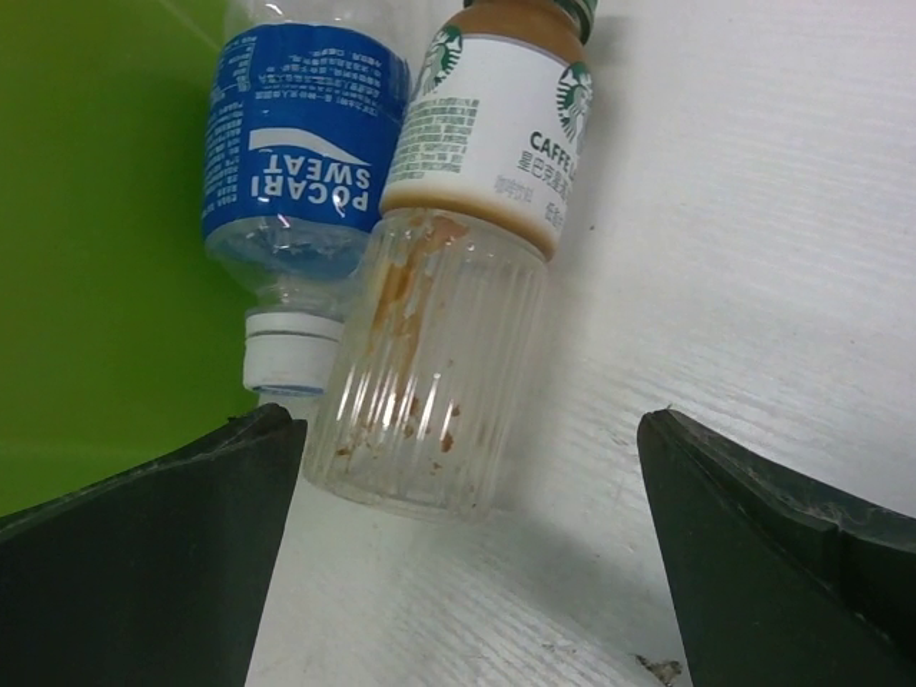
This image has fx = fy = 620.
Question: Does the left half of the photo contain more or less of the tall lime-green plastic bin near 62,314 than the right half?
Answer: more

Question: If you push the tall lime-green plastic bin near 62,314 toward the centre of the photo, on which side of it are you, left or right?
Answer: left

